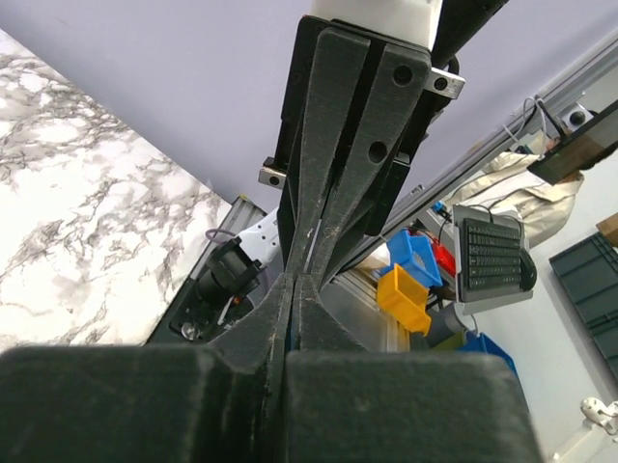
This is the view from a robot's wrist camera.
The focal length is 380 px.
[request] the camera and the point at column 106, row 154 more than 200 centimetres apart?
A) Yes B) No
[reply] B
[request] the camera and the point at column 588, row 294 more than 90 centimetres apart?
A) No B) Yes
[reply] B
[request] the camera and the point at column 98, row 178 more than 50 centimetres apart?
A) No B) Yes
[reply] B
